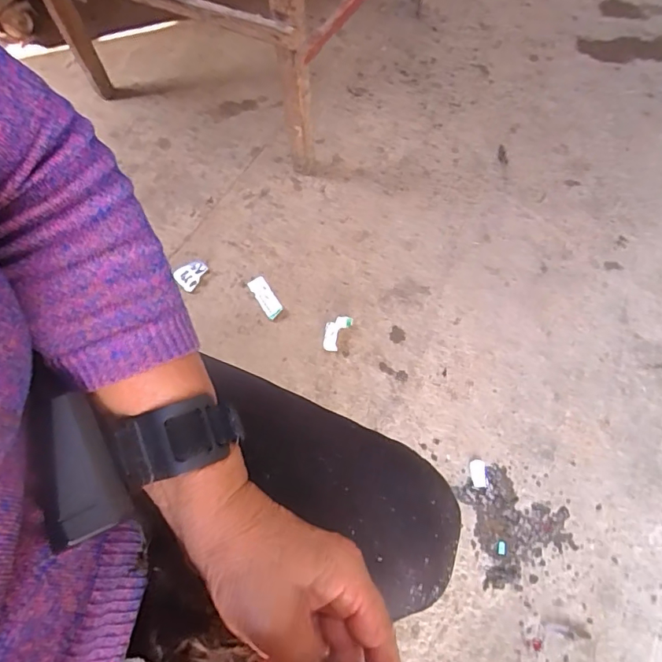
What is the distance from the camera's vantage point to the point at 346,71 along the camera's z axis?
1099 millimetres

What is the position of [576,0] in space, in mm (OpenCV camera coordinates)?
(586, -789, 1137)

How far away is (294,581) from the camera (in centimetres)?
22.9

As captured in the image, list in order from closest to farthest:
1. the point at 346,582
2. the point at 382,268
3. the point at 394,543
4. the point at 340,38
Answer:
1. the point at 346,582
2. the point at 394,543
3. the point at 382,268
4. the point at 340,38

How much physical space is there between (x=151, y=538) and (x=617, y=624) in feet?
2.101

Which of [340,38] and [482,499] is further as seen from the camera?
[340,38]

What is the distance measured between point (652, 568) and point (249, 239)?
805 millimetres

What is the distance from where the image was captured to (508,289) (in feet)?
2.714

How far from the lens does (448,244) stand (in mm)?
878

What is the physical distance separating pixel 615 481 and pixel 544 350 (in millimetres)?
215

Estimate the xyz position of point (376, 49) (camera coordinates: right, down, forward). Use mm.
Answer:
(105, -644, 1095)

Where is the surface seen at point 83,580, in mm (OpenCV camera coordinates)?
(-124, 125, 241)

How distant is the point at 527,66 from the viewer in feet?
3.473

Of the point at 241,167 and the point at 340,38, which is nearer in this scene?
the point at 241,167

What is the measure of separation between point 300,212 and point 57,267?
0.714m

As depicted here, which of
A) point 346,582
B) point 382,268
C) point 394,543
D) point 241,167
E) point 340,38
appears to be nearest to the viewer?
point 346,582

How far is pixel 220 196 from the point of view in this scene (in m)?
0.951

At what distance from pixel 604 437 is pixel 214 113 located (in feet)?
3.183

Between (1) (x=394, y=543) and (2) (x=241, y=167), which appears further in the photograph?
(2) (x=241, y=167)

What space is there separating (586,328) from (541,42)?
727 mm

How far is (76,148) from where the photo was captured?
0.240 meters

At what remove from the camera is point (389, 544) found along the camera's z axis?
30.1 centimetres

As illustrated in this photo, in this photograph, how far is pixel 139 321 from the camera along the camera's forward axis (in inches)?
9.58
